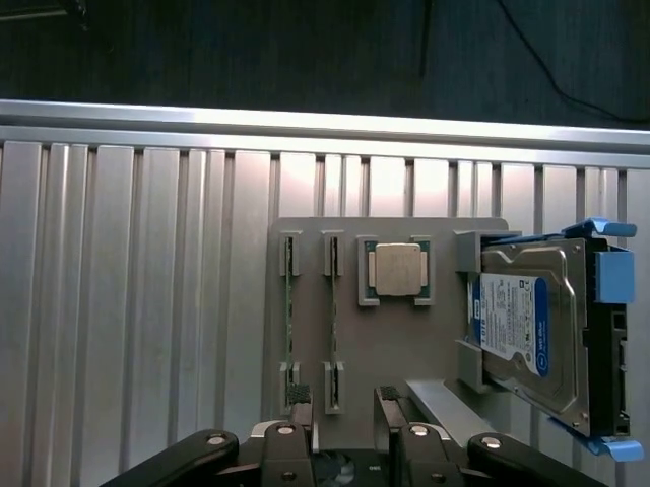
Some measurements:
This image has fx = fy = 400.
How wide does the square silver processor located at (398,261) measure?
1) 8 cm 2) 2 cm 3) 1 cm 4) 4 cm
4
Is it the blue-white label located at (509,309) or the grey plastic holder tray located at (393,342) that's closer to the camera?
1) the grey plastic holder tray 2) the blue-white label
2
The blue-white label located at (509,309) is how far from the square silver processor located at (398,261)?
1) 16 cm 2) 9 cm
2
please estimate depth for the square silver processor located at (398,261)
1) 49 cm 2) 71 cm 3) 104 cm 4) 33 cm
4
